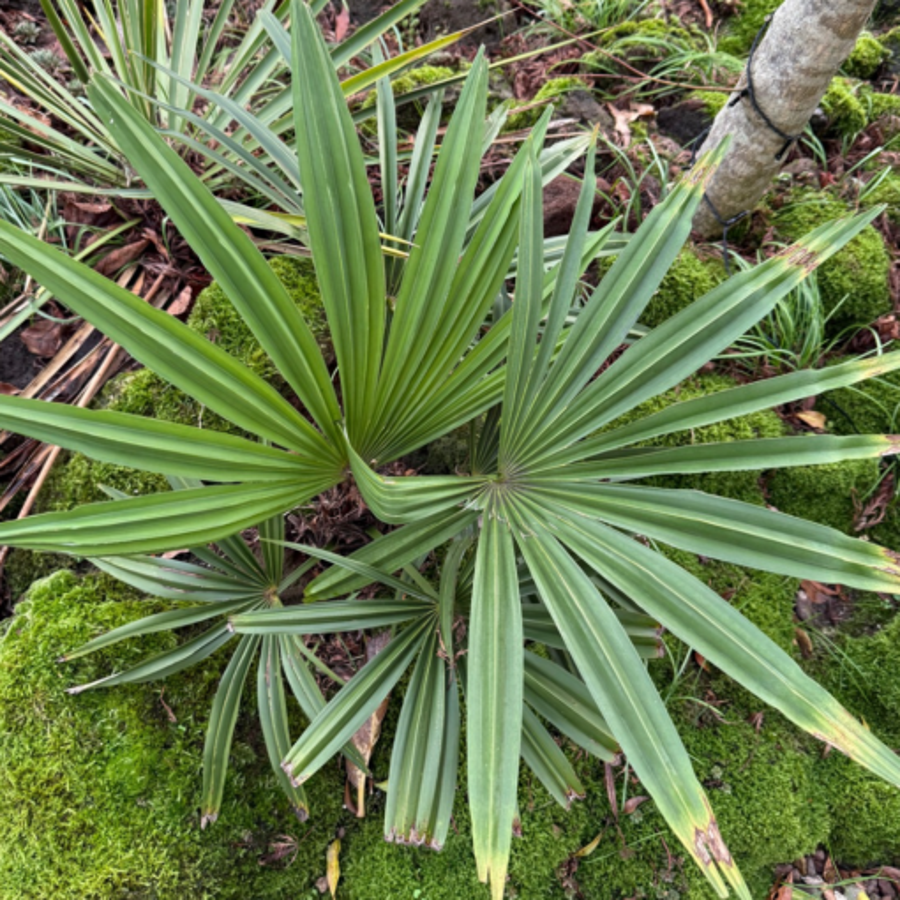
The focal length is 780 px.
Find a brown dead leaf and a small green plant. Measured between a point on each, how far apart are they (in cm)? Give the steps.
Brown dead leaf: at (367, 735), depth ≈ 69.8 cm
Small green plant: at (793, 332), depth ≈ 87.5 cm
Offset across the image ≈ 59.9 cm
Depth offset = 87.5 − 69.8 = 17.7 cm
Straight-line distance = √(offset across the image² + depth offset²) = √(59.9² + 17.7²) = 62.5 cm
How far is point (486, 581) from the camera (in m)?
0.493
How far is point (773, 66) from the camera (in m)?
0.747
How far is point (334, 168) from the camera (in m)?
0.497
